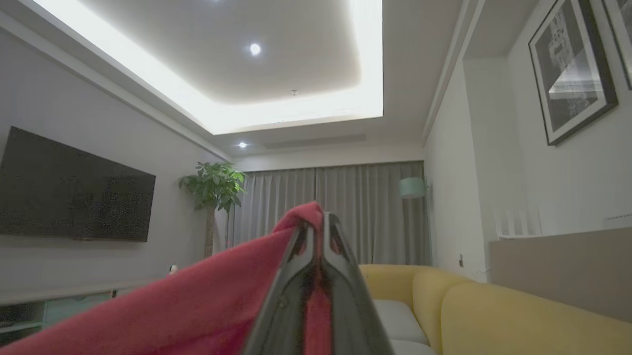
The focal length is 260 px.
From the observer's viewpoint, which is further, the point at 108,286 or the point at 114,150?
the point at 114,150

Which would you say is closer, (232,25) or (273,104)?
(232,25)

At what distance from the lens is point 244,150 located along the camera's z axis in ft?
13.871

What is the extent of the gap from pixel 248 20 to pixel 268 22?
158 millimetres

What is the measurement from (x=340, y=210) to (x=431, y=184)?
1219mm

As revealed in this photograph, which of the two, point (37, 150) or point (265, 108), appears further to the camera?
point (265, 108)

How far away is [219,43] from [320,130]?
1.576 metres

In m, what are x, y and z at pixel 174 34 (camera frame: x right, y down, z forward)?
(-1.172, -1.184, 2.272)

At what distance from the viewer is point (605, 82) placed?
37.28 inches

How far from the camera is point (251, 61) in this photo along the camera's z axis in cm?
257.7

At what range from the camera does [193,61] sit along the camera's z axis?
2.574 meters

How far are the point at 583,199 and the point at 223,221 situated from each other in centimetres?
391.6

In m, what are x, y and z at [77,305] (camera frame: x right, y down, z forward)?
(-1.627, 0.869, 1.675)

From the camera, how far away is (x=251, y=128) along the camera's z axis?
11.537ft

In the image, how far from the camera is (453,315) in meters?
1.062

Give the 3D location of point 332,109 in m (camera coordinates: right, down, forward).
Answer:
(0.193, -0.819, 3.276)

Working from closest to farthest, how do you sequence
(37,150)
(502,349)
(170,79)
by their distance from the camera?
(502,349) < (37,150) < (170,79)

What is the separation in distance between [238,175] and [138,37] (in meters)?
1.787

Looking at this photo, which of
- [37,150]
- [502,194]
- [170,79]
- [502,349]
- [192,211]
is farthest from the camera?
[192,211]

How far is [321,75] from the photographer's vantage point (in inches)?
107.52

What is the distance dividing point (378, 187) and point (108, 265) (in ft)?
10.153

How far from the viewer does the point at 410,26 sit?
1920 millimetres

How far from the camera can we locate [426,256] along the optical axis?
3238mm
